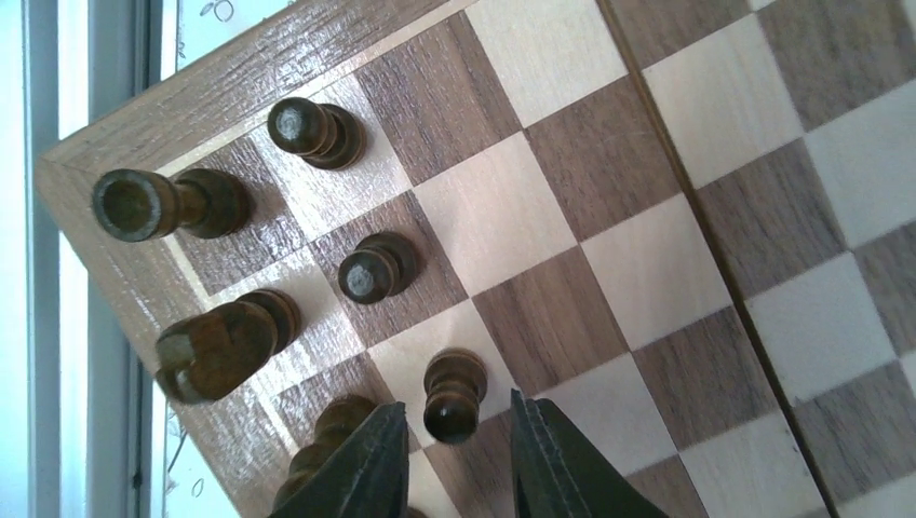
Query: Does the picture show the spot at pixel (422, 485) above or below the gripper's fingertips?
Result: Below.
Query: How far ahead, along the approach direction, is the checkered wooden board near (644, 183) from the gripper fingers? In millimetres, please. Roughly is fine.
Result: About 38 mm.
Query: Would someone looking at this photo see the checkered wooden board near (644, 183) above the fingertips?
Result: Yes.
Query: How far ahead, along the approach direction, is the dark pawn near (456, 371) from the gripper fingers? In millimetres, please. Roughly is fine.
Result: About 18 mm.
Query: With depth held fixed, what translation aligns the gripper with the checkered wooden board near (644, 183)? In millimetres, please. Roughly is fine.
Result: Right: 41 mm and up: 41 mm.
